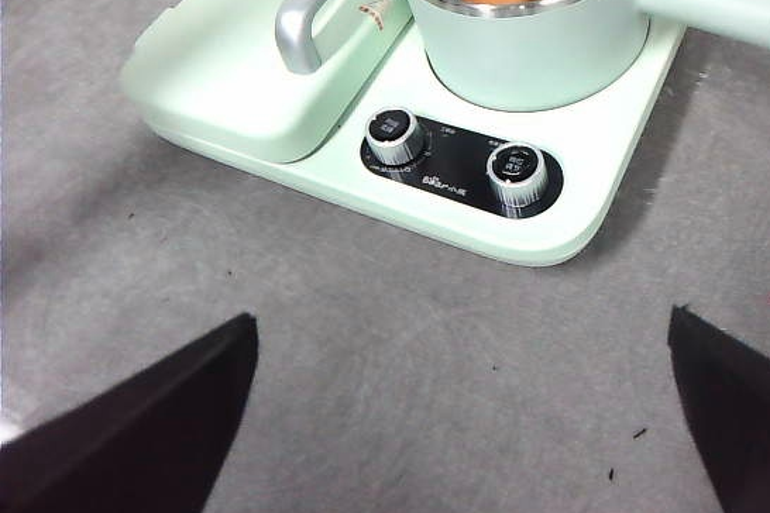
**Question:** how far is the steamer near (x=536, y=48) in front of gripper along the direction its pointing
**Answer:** 255 millimetres

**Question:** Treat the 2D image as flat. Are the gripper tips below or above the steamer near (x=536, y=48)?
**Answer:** below

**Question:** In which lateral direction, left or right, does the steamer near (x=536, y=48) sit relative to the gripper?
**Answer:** right

